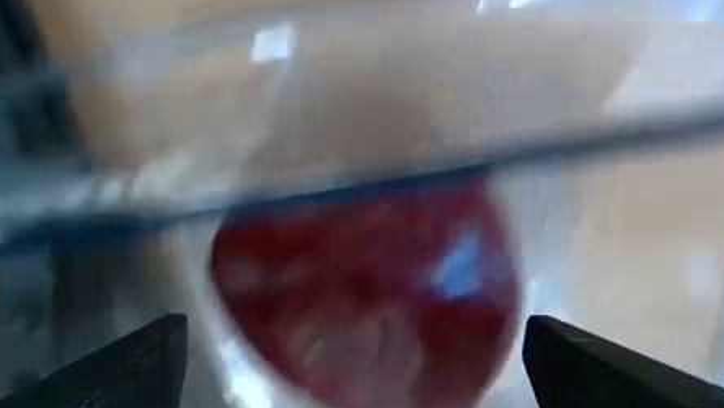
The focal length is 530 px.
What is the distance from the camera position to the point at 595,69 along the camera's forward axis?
153mm

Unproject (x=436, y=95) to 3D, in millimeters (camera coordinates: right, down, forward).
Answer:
(20, -30, 154)

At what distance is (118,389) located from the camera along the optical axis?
7.1 cm

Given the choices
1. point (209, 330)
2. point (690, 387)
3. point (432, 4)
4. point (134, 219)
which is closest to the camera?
point (690, 387)

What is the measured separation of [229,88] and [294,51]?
2.2 centimetres

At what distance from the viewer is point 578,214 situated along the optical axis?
17.6cm

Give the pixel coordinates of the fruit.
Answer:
[369, 317]

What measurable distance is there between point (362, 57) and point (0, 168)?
0.11 metres

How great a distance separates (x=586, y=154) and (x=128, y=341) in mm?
138

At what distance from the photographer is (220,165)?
0.16 m

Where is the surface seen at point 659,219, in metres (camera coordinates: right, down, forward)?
(0.094, 0.005, 0.178)

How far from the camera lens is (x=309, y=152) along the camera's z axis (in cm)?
16.2

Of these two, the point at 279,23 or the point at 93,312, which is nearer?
the point at 279,23

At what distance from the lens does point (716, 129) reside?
0.531 feet

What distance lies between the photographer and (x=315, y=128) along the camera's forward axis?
6.21 inches

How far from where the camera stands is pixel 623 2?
145mm

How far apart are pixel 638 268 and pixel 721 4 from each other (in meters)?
0.08

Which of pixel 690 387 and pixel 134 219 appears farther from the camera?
pixel 134 219
